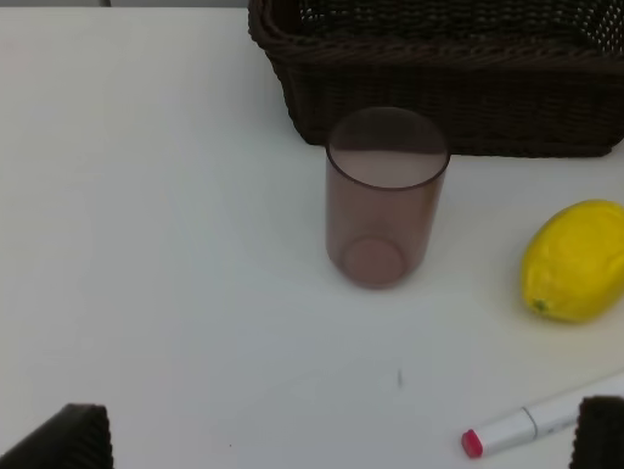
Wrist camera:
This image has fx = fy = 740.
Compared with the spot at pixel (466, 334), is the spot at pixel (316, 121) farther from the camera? yes
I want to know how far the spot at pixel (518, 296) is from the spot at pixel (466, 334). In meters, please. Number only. 0.046
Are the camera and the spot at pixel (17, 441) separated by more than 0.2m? yes
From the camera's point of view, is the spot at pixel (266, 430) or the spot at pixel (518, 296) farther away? spot at pixel (518, 296)
